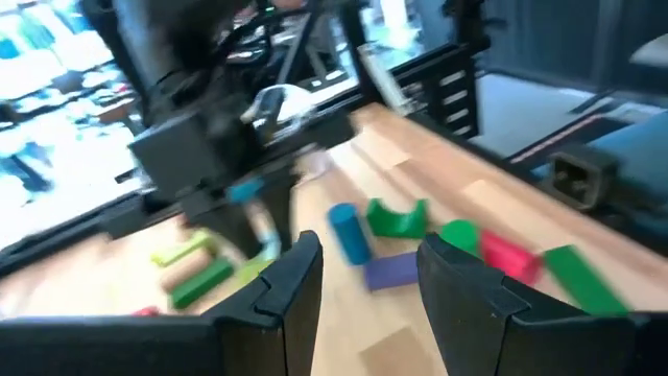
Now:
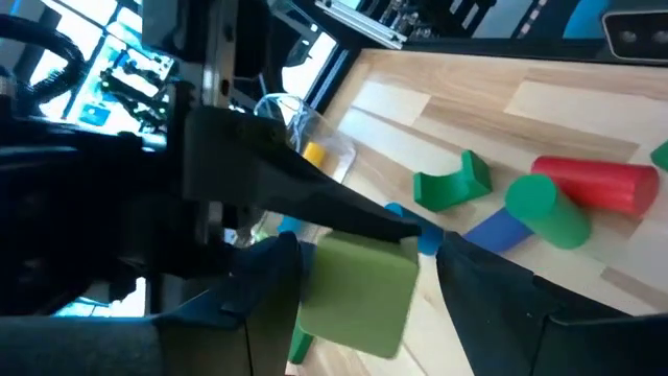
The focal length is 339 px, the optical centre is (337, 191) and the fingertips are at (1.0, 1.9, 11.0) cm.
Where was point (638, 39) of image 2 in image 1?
[565, 178]
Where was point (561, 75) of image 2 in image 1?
[508, 185]
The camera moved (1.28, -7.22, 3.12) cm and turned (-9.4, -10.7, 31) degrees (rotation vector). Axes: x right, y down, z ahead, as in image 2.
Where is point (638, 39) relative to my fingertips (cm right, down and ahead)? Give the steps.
In image 1: (565, 178)
Lens distortion: small
Without the rotation = (565, 178) rotated by (9.4, 10.7, -31) degrees = (618, -45)
Parallax in y = -45 − 39 = -84 px
Pixels from centre = -45 − 191 = -236 px
Depth = (focal length × move down − pixels from centre × move ahead) / parallax = (339 × (-7.22) − (-236) × 3.12) / (-84) = (-2447.58 − (-736.32)) / (-84) = -1711.26 / (-84) = 20.4 cm
Right of the camera ≈ 18.3 cm
Down from the camera ≈ -9.3 cm
From the fingertips = (right, down, depth) − fingertips = (18.3, -9.3, 20.4) − (1.0, 1.9, 11.0) = (17.3, -11.2, 9.4) cm
Between the fingers? no
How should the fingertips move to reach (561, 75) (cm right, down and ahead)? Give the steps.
In image 1: (508, 185)
Lens distortion: small
Without the rotation = (508, 185) rotated by (9.4, 10.7, -31) degrees = (554, 6)
Parallax in y = 6 − 75 = -69 px
Pixels from centre = 6 − 191 = -185 px
Depth = (focal length × move down − pixels from centre × move ahead) / parallax = (339 × (-7.22) − (-185) × 3.12) / (-69) = (-2447.58 − (-577.2)) / (-69) = -1870.38 / (-69) = 27.1 cm
Right of the camera ≈ 18.1 cm
Down from the camera ≈ -9.4 cm
From the fingertips = (right, down, depth) − fingertips = (18.1, -9.4, 27.1) − (1.0, 1.9, 11.0) = (17.1, -11.3, 16.1) cm
Between the fingers? no
